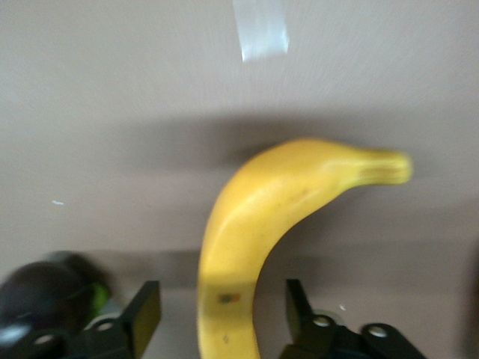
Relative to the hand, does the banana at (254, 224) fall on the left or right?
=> Right.
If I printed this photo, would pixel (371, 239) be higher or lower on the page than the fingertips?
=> Higher.
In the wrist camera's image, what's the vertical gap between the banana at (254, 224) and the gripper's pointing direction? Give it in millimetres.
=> Up by 45 millimetres.
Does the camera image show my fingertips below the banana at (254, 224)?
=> Yes.
